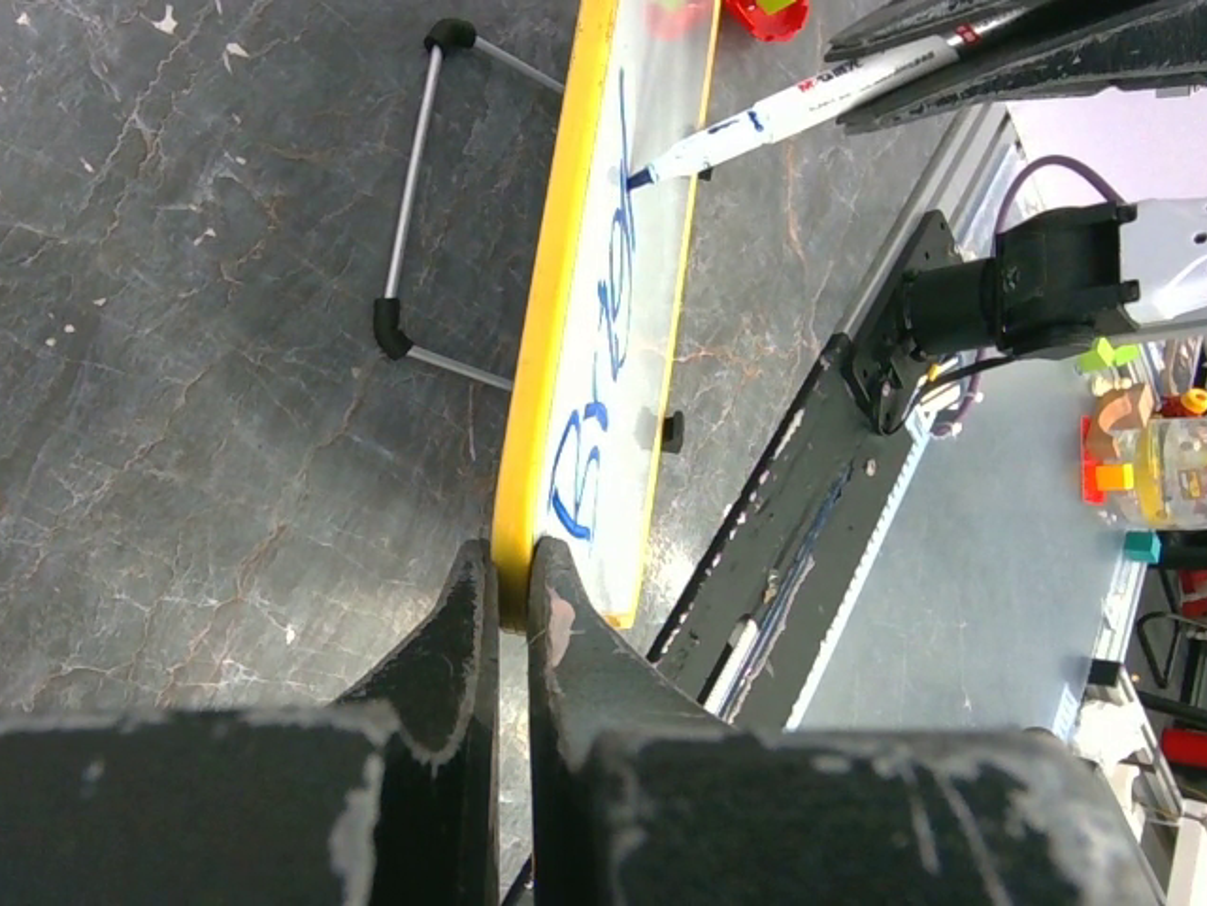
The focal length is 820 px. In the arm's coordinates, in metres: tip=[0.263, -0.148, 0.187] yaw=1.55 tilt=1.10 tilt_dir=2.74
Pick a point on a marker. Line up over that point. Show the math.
Marker: pixel (862, 76)
Where the gripper would land: (228, 547)
Error right in the picture ≈ 0.075 m
Error up in the picture ≈ 0.105 m
Picture right, in the arm's axes = (cos(yaw), sin(yaw)) = (cos(1.55), sin(1.55)) = (0.021, 1.000)
Picture up, in the arm's axes = (-sin(yaw), cos(yaw)) = (-1.000, 0.021)
Move = error right × picture right + error up × picture up = 0.075 × (0.021, 1.000) + 0.105 × (-1.000, 0.021) = (-0.103, 0.077) m
Goal = tip + move = (0.263, -0.148) + (-0.103, 0.077) = (0.160, -0.071) m
Length of the move = √((-0.103)² + 0.077²) = 0.129 m
Lined up before the move (within 0.02 m)? 0.129 ≥ 0.02, so no
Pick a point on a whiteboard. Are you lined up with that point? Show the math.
Whiteboard: pixel (566, 401)
Where the gripper would land: (228, 547)
Error right in the picture ≈ 0.003 m
Error up in the picture ≈ 0.027 m
Picture right, in the arm's axes = (cos(yaw), sin(yaw)) = (cos(1.55), sin(1.55)) = (0.021, 1.000)
Picture up, in the arm's axes = (-sin(yaw), cos(yaw)) = (-1.000, 0.021)
Move = error right × picture right + error up × picture up = 0.003 × (0.021, 1.000) + 0.027 × (-1.000, 0.021) = (-0.027, 0.004) m
Goal = tip + move = (0.263, -0.148) + (-0.027, 0.004) = (0.236, -0.144) m
Length of the move = √((-0.027)² + 0.004²) = 0.027 m
Lined up (within 0.02 m)? 0.027 ≥ 0.02, so no
